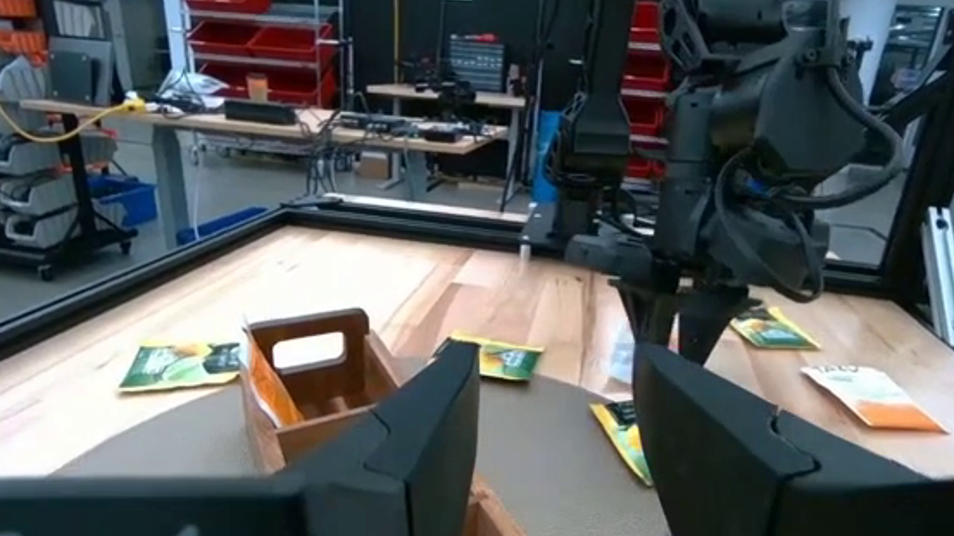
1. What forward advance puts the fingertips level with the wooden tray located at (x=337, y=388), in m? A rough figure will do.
0.20
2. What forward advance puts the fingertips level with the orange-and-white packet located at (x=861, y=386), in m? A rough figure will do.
0.27
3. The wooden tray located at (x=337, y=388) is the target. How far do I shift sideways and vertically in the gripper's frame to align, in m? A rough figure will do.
left: 0.11, down: 0.13
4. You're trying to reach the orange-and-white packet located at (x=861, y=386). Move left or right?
right
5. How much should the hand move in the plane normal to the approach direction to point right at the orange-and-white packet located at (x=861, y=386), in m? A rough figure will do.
right: 0.26, down: 0.17
